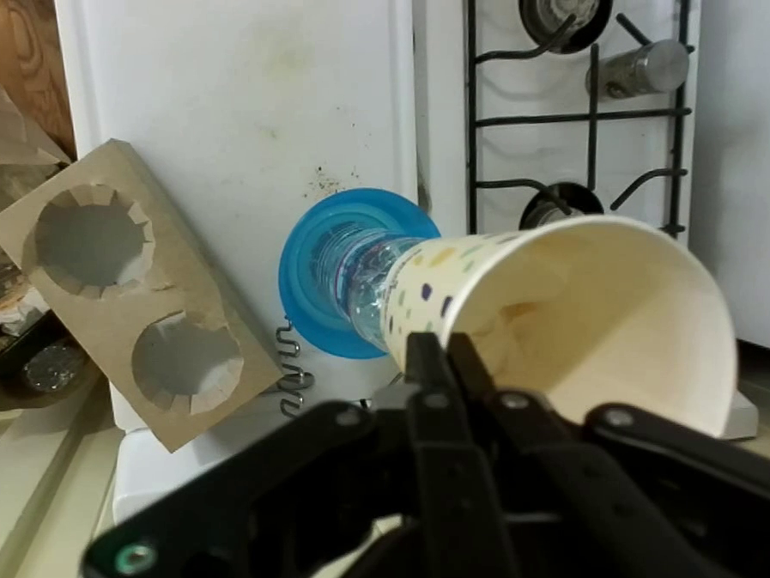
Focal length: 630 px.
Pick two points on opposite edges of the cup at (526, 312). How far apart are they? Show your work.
True size ≈ 10.8 cm
Edges: (383, 299), (732, 332)
Apparent size = √((732 - 383)² + (332 - 299)²) = 351 px
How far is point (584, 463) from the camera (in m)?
0.10
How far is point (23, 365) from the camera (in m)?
0.69
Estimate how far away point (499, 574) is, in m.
0.07
